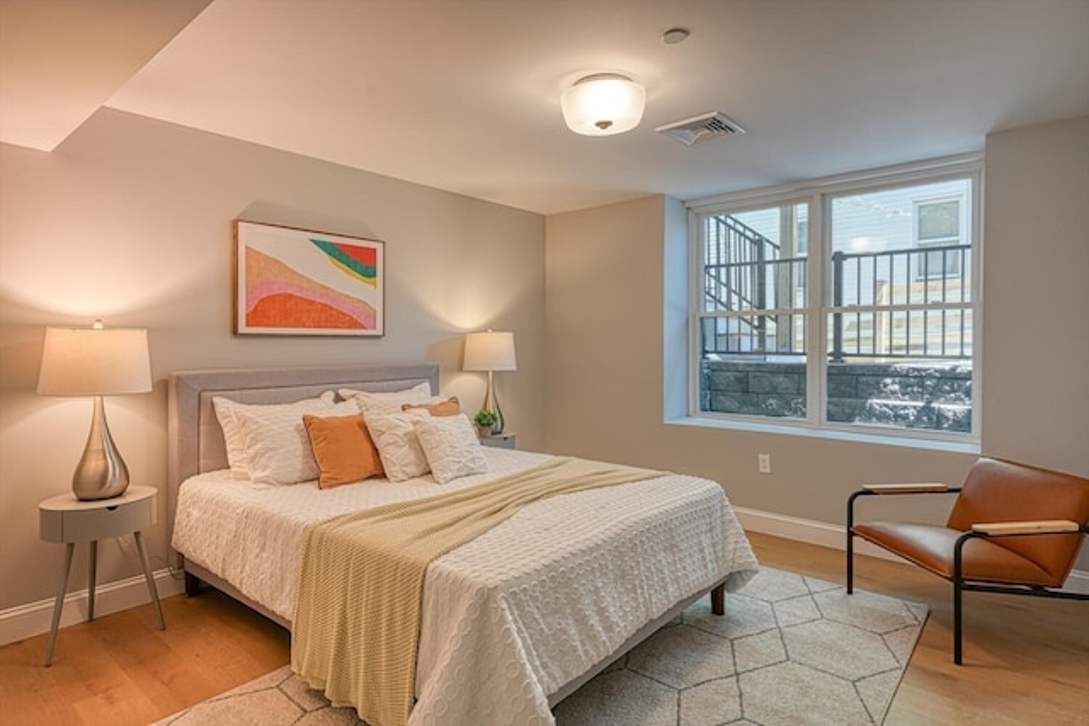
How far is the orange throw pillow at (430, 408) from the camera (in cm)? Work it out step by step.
Opposite edges: (403, 410), (459, 402)
True size ≈ 32.6 cm
Apparent size = √((459 − 403)² + (410 − 402)²) = 57 px
Focal length ≈ 600 px
Depth = focal length × true size ÷ apparent size = 600 × 32.6 ÷ 57 = 343.2 cm
